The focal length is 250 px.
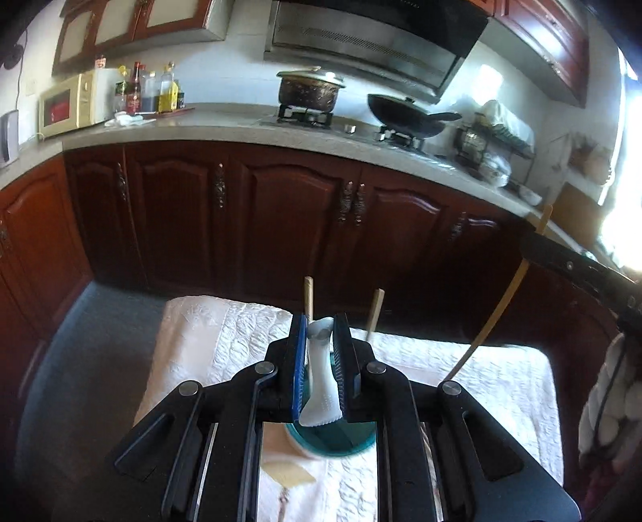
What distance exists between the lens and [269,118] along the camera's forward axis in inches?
30.86

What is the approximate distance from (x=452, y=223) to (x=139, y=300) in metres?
1.42

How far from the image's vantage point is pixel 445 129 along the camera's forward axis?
108.4 centimetres

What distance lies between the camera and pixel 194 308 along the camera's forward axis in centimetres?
37.8

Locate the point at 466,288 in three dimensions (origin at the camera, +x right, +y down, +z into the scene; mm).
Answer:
(706, 118, 1013)

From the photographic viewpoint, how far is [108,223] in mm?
726

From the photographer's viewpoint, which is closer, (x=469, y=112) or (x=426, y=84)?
(x=426, y=84)

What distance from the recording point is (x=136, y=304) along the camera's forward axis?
946mm

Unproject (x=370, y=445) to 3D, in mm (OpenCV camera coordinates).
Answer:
(55, 191, 203)

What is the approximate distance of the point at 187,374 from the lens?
0.31 meters

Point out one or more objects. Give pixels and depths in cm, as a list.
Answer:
- white quilted cloth [225,341]: 35.2 cm
- teal-rimmed cup [333,442]: 22.1 cm
- white ceramic spoon [319,386]: 11.4 cm

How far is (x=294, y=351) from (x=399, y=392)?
0.137ft

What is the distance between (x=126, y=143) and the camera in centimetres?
56.0

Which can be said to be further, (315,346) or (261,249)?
(261,249)

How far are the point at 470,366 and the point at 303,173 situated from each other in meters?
0.66

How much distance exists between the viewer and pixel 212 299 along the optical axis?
396 millimetres

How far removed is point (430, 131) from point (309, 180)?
1.702ft

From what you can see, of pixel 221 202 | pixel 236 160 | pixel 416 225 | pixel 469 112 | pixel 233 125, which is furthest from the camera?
pixel 469 112
